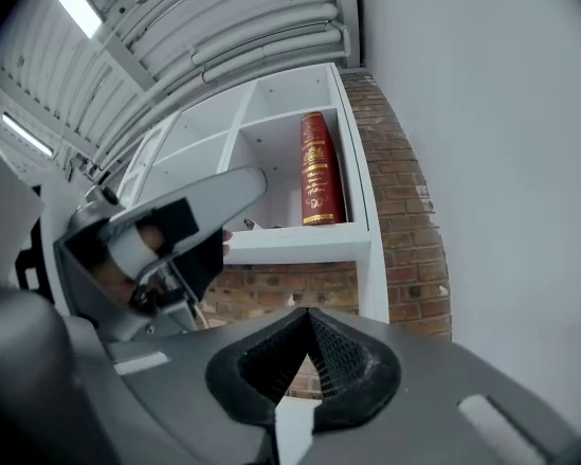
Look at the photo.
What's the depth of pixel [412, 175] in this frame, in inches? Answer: It's roughly 19.6 inches from the lens.
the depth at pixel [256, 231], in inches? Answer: Somewhere near 10.5 inches.
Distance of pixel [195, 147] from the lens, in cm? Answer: Roughly 43.6 centimeters.
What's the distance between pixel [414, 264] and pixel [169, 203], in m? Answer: 0.587 meters or so.
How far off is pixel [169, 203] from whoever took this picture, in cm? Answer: Roughly 6.8 centimeters from the viewpoint.
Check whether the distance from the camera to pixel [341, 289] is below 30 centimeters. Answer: No.
